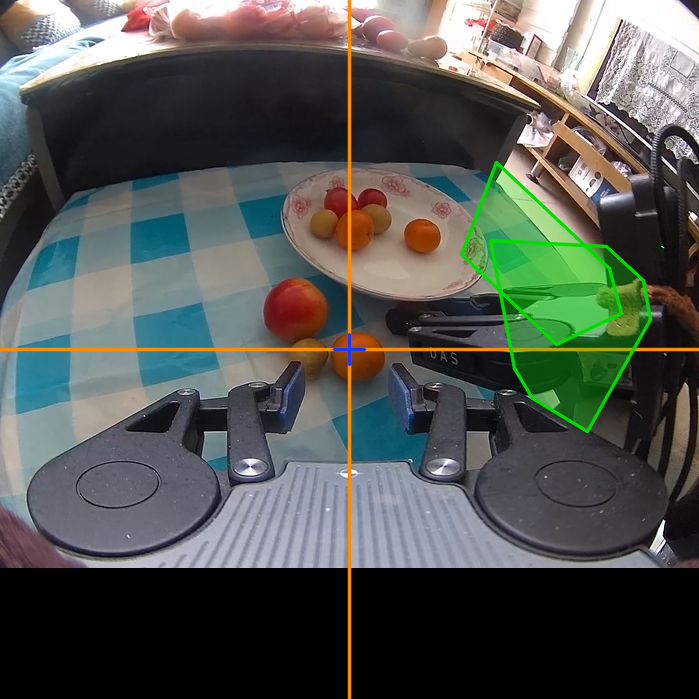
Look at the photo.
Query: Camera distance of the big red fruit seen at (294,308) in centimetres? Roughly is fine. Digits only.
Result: 20
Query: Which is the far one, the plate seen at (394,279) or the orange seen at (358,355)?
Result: plate
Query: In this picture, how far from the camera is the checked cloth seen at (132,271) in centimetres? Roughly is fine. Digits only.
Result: 22
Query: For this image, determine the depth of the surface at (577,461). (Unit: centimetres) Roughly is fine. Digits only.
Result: 5
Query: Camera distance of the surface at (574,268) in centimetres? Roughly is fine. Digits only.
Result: 87
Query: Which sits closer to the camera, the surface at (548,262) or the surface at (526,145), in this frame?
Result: surface at (548,262)
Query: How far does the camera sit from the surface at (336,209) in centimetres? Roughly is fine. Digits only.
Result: 28
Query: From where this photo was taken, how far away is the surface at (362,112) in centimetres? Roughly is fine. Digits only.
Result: 33
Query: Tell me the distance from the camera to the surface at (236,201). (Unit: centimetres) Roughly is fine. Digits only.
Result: 30
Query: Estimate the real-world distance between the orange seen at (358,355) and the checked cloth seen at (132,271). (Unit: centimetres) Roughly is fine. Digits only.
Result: 19
